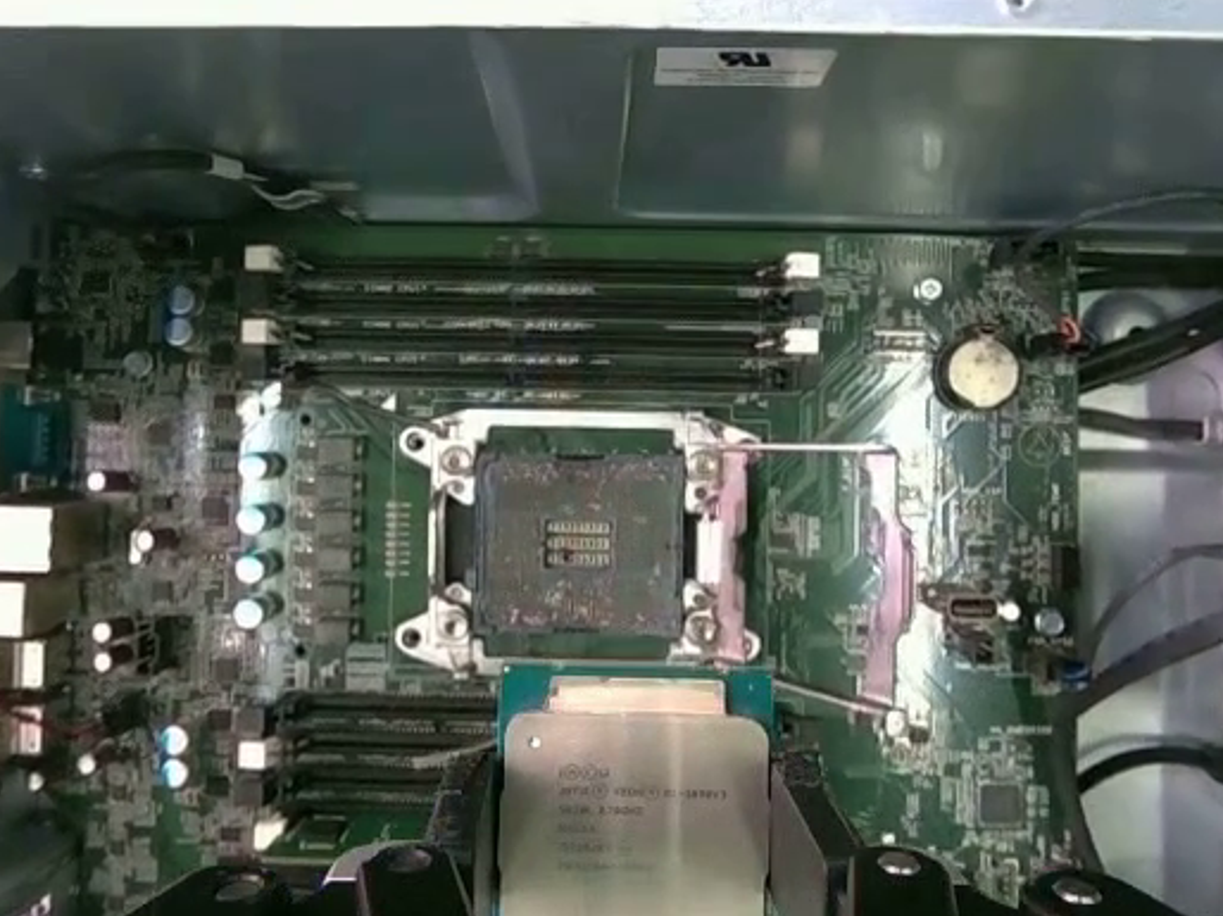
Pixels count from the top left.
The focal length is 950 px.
Query: need width of the black-framed motherboard socket
Measure in cm.
Result: 5.8
Query: When you look at this photo, can you tell me which of the two, the cpu or the black-framed motherboard socket, is positioned farther away from the camera that took it?
Result: black-framed motherboard socket
